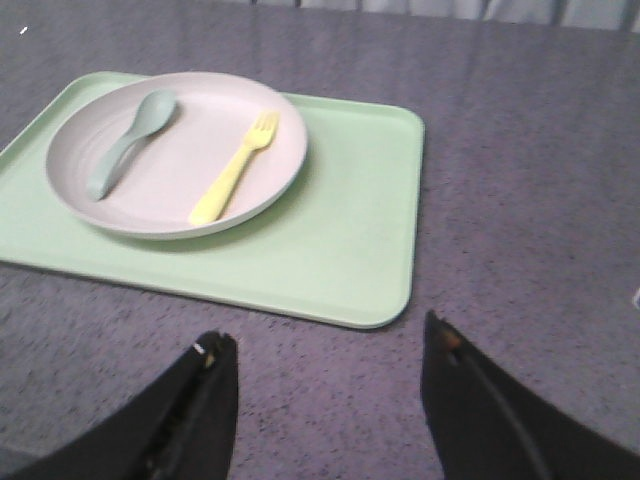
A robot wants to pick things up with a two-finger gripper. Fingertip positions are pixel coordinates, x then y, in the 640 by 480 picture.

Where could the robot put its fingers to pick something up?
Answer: [[225, 151], [311, 134]]

